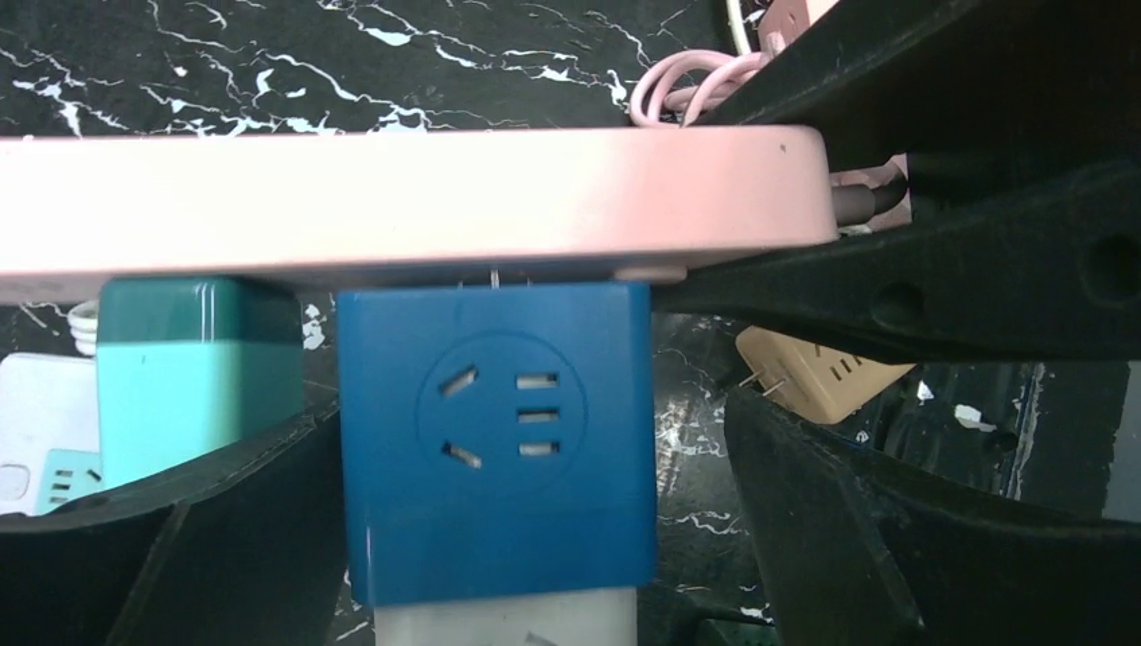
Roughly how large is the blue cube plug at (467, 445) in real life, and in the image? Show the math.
Real size ~ 5.6 cm
Edge pixels: (343, 450), (653, 438)
Size in pixels = sqrt((653 - 343)**2 + (450 - 438)**2) = 310 px
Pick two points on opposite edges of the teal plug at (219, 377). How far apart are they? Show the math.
Real size ~ 3.9 cm
Edge pixels: (97, 384), (301, 374)
Size in pixels = sqrt((301 - 97)**2 + (384 - 374)**2) = 204 px
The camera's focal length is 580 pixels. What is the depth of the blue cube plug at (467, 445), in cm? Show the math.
Distance from the camera = focal length * real size / size in pixels = 580 * 5.6 / 310 = 10.5 cm
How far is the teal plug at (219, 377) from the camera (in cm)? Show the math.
Distance from the camera = focal length * real size / size in pixels = 580 * 3.9 / 204 = 11.1 cm
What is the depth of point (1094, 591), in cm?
4.9
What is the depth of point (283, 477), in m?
0.099
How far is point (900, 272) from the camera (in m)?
0.096
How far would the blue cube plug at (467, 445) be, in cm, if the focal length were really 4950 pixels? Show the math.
Distance from the camera = focal length * real size / size in pixels = 4950 * 5.6 / 310 = 89.4 cm
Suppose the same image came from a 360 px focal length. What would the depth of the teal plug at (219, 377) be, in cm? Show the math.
Distance from the camera = focal length * real size / size in pixels = 360 * 3.9 / 204 = 6.9 cm
